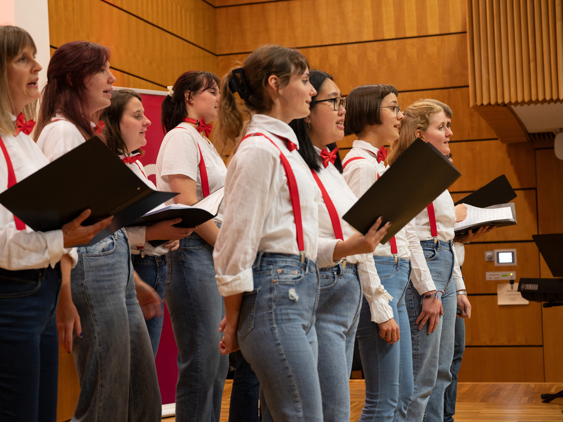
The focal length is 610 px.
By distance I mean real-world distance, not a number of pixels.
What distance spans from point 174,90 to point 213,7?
12.4 feet

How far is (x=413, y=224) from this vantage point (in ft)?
8.31

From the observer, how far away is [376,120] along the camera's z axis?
2504mm

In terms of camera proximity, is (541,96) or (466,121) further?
(466,121)

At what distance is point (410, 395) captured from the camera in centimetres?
215

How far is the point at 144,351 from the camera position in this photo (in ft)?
6.07

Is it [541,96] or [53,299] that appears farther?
[541,96]

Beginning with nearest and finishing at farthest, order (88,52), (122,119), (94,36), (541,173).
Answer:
(88,52) → (122,119) → (94,36) → (541,173)

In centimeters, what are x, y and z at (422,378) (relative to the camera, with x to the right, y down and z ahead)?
(55, 65, 239)

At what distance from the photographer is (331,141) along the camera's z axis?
2.01 meters

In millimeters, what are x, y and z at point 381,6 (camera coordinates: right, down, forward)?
(905, -1850, 5565)

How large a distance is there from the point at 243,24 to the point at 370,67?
1.31 metres

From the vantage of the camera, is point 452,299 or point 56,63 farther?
point 452,299

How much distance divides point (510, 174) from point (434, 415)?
3.24 metres

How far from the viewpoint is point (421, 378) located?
2392 millimetres

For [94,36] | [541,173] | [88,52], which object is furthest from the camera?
[541,173]

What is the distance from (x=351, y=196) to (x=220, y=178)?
665mm

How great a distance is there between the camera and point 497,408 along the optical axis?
393 cm

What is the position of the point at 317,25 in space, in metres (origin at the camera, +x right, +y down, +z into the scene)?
(0.34, -1.73, 5.73)

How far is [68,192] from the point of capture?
134cm

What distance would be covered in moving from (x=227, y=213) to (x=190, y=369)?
2.88 feet

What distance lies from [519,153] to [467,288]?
1255 millimetres

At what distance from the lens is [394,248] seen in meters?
2.19
